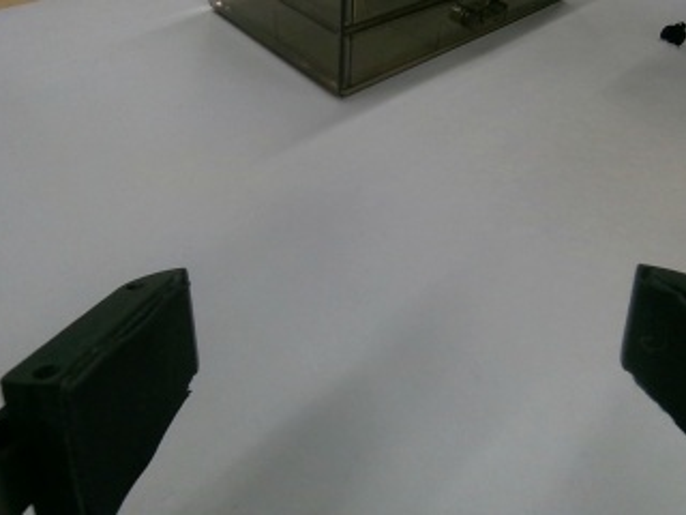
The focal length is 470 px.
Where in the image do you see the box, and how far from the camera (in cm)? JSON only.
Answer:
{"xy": [378, 37], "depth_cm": 24.6}

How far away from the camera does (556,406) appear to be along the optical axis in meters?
0.152

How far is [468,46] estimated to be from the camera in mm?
301

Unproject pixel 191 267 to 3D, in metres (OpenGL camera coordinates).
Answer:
(-0.058, -0.004, -0.182)

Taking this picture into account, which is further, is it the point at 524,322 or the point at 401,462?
the point at 524,322

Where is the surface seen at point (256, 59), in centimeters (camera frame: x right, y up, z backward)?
(-5.1, 11.8, -27.9)

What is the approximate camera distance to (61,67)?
0.867ft

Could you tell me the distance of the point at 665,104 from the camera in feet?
0.885

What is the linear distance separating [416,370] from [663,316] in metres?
0.091

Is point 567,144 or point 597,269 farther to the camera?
point 567,144

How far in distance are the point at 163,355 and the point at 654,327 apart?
84 millimetres

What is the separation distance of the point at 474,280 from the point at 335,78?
0.454ft

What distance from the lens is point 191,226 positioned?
0.640 feet

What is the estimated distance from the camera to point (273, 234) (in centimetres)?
19.4

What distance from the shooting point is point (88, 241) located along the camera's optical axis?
7.41 inches

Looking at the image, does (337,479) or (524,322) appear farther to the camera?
(524,322)

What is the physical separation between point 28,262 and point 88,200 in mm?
36

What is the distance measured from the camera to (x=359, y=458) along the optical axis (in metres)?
0.140
